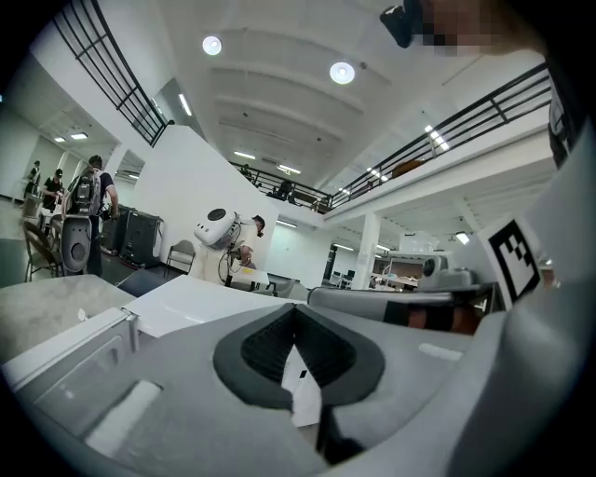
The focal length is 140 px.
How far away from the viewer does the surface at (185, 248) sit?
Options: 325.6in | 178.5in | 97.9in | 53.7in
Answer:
97.9in
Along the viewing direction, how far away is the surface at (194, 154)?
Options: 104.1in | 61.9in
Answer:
104.1in
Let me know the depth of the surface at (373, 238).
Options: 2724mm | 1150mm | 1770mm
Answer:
2724mm
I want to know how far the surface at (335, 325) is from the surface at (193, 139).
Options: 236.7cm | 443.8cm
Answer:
443.8cm
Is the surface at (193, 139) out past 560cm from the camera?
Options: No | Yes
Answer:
No
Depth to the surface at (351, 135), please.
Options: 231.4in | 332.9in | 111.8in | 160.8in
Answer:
160.8in
